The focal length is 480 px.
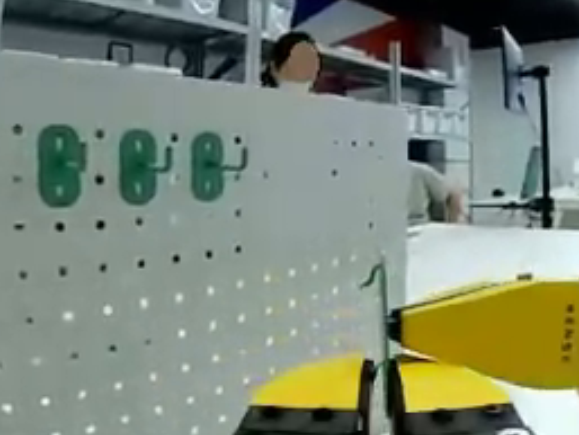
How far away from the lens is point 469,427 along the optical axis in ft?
0.243

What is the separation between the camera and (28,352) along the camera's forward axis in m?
0.237

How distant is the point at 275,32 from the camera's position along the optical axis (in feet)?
9.629

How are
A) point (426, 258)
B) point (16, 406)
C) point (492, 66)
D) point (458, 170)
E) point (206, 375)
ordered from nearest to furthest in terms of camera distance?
point (16, 406), point (206, 375), point (426, 258), point (458, 170), point (492, 66)

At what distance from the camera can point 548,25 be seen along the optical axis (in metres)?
4.680

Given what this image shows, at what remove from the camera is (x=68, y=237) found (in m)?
0.252

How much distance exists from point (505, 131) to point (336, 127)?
535.0 centimetres

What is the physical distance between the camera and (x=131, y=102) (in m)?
0.270

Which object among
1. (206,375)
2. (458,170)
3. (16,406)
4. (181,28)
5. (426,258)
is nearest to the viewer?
(16,406)

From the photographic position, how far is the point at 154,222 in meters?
0.291

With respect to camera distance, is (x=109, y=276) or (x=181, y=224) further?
(x=181, y=224)

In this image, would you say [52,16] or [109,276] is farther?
[52,16]

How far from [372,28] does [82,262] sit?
15.426 feet

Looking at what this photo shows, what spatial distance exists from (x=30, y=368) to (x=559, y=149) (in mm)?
5861

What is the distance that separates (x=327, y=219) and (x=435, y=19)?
5052 millimetres

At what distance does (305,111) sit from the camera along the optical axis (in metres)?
0.371

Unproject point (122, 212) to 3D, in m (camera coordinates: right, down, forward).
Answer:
(-0.100, 0.000, 0.274)

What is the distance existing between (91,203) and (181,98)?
0.292 ft

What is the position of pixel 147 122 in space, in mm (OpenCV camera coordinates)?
(-88, -54, 279)

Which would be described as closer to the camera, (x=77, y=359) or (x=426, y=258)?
(x=77, y=359)

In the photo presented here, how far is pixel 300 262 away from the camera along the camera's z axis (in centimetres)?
38.3

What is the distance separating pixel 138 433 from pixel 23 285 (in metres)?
0.126

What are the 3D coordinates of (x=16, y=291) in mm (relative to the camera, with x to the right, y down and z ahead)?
(-152, 47, 232)
